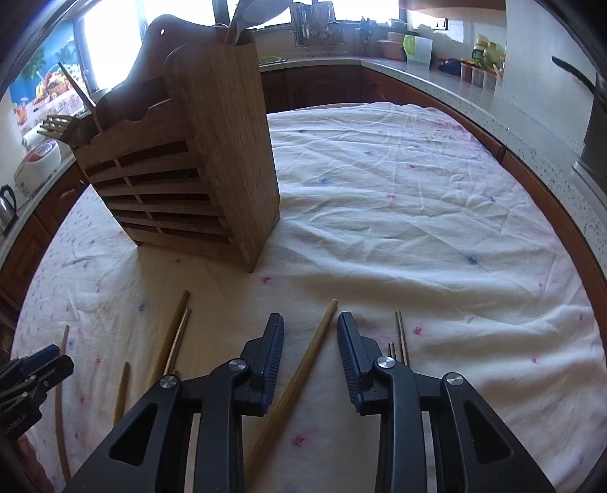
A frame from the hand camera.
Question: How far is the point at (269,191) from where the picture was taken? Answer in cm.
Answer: 15.3

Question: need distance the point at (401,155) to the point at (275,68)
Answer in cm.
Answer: 97.7

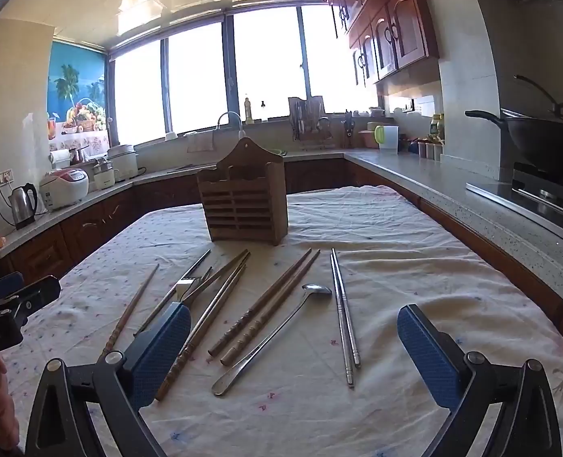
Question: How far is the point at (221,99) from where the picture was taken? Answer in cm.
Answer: 197.7

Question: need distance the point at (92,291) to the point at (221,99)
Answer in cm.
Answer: 209.6

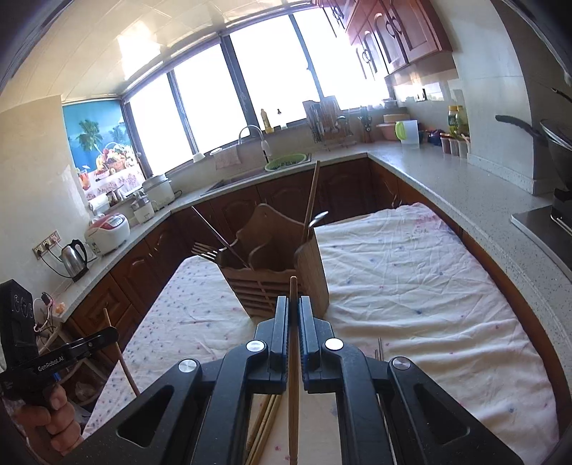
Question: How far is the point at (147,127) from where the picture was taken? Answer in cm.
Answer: 178.2

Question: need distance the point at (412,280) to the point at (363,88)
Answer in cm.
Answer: 188.0

